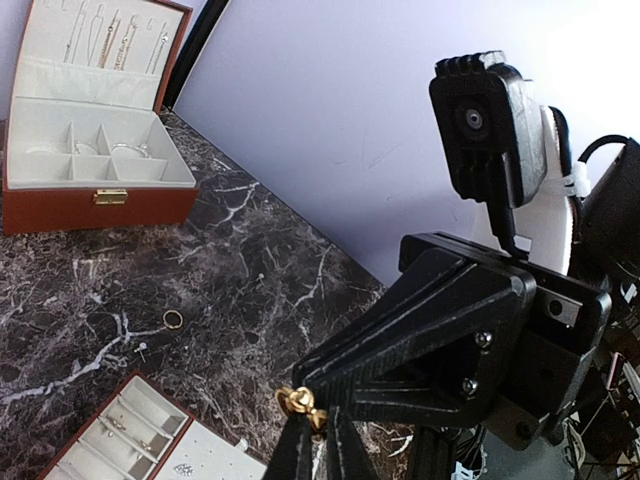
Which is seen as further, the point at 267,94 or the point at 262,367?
the point at 267,94

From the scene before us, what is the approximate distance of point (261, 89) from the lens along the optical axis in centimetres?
63.2

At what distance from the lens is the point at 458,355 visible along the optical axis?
11.4 centimetres

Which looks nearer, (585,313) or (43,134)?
(585,313)

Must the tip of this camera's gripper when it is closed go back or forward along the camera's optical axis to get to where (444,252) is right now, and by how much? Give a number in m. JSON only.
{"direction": "forward", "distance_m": 0.041}

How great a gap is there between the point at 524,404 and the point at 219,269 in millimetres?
361

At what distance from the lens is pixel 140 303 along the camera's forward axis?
12.11 inches

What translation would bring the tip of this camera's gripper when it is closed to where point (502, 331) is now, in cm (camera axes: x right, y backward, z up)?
(6.4, -1.3, 2.2)

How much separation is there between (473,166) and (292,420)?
0.10 meters

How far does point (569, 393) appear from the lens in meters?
0.10

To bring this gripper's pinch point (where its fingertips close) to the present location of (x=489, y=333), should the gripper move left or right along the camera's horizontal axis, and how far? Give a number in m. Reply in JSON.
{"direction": "right", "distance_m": 0.059}

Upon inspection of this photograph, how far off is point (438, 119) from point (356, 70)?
0.52 meters

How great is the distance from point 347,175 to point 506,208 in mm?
535

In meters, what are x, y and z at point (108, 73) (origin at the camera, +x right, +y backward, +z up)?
(-0.283, -0.381, 0.234)

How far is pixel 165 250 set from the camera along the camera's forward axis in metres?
0.38

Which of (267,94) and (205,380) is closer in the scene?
(205,380)

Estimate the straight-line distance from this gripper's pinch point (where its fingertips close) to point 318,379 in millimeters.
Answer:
14

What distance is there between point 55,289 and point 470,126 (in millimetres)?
339

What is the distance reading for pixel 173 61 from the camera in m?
0.44

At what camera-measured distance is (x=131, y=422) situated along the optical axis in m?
0.21

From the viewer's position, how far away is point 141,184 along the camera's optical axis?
1.110ft

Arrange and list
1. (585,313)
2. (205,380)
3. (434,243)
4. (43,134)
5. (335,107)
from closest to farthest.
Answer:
(585,313) → (434,243) → (205,380) → (43,134) → (335,107)

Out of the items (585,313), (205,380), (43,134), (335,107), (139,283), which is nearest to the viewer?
(585,313)

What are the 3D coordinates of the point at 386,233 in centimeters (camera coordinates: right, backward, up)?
(14.3, -65.2, 1.6)

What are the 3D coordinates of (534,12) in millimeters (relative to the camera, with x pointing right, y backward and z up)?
(375, -403, 386)

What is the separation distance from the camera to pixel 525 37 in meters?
0.43

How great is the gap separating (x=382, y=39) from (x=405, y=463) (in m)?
0.64
